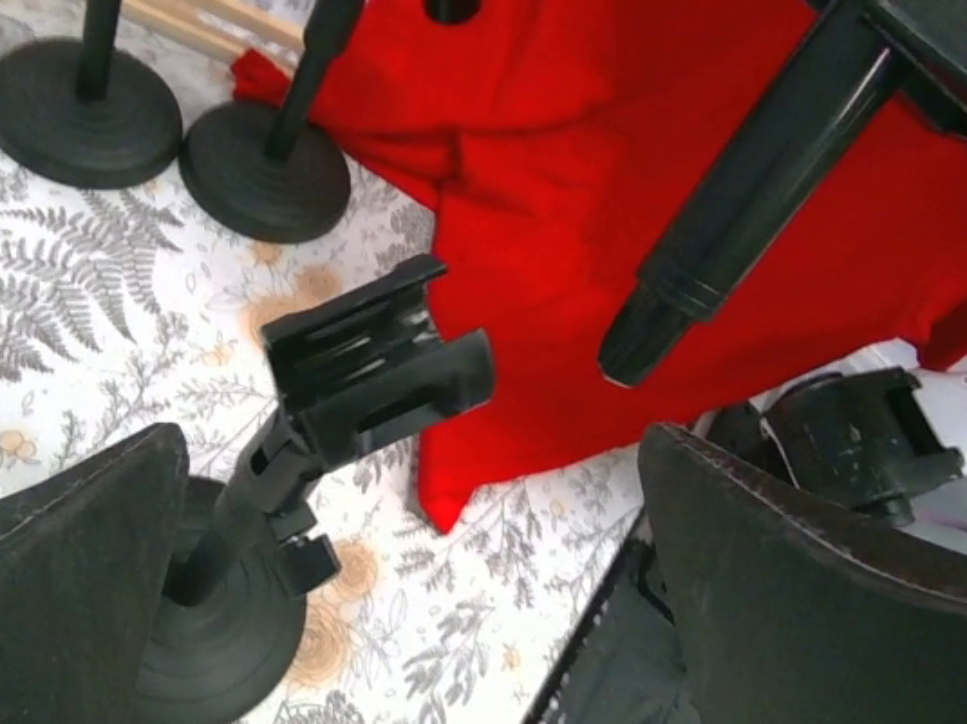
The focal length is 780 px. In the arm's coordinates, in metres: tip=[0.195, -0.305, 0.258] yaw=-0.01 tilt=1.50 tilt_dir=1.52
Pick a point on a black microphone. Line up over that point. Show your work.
Black microphone: at (454, 4)
Going straight down, the gripper lands at: (179, 673)
Error right in the picture ≈ 0.038 m
Error up in the picture ≈ 0.239 m
Picture right, in the arm's axes = (cos(yaw), sin(yaw)) = (cos(-0.01), sin(-0.01)) = (1.000, -0.010)
Picture up, in the arm's axes = (-sin(yaw), cos(yaw)) = (0.010, 1.000)
Move = error right · picture right + error up · picture up = 0.038 · (1.000, -0.010) + 0.239 · (0.010, 1.000) = (0.040, 0.239) m
Target = tip + move = (0.195, -0.305) + (0.040, 0.239) = (0.235, -0.066) m
Length of the move = √(0.040² + 0.239²) = 0.242 m
Lined up to begin with (within 0.02 m)? 0.242 ≥ 0.02, so no
